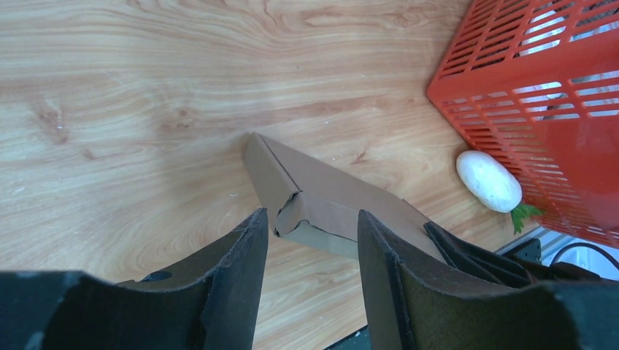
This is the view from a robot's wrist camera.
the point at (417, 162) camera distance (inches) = 16.4
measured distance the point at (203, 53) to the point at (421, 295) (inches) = 11.0
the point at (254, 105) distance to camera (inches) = 11.9
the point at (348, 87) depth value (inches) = 14.0
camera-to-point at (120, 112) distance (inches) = 9.8
